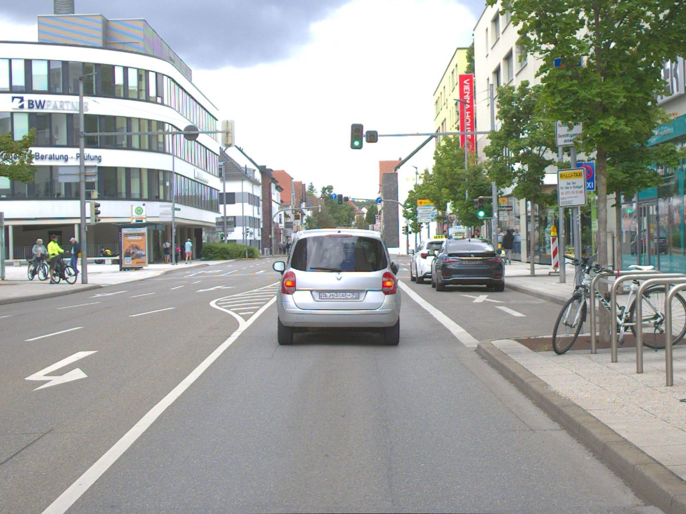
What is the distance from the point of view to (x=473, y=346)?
19884mm

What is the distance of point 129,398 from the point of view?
13.6 m

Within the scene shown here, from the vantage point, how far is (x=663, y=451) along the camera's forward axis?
948 centimetres

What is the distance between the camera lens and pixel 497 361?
17.4 meters

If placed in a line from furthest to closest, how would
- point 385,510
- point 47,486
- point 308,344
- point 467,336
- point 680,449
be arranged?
point 467,336 > point 308,344 > point 680,449 > point 47,486 > point 385,510

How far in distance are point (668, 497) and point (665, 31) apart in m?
10.6

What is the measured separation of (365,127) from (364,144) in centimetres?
68

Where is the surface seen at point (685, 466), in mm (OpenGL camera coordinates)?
(2072, -1259, -8863)

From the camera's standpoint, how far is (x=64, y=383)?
15.1m

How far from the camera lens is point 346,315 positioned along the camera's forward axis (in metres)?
18.8

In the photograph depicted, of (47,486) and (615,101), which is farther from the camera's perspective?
(615,101)

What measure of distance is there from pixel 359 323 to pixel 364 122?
41485 mm

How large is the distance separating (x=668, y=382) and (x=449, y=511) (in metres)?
5.85

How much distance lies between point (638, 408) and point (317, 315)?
301 inches

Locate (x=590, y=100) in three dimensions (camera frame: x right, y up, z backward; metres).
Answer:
(2.94, 1.85, -17.39)

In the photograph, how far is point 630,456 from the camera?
9.27 metres

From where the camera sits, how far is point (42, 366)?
56.8ft

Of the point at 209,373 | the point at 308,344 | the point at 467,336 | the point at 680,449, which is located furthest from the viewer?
the point at 467,336

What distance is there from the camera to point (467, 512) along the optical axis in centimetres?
819

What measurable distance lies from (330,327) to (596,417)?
7962 millimetres

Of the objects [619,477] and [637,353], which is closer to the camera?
[619,477]

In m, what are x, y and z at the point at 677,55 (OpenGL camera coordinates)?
(3.92, 2.35, -17.13)
